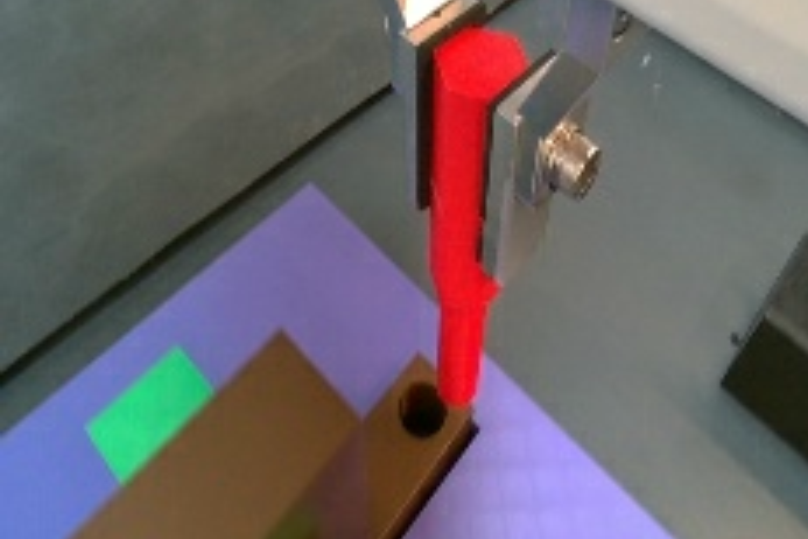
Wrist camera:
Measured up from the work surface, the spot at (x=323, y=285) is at 54 mm.
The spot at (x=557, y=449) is 53 mm above the work surface.
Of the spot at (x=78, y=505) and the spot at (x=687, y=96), the spot at (x=687, y=96) is lower.
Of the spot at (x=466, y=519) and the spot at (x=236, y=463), the spot at (x=466, y=519) is lower.
